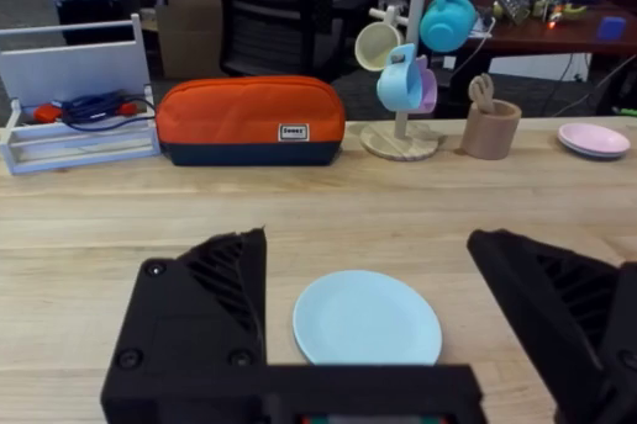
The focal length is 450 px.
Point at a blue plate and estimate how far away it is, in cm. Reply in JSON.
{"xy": [364, 321], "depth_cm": 36.2}
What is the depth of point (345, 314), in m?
0.367
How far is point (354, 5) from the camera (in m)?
1.768
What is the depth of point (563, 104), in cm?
255.1
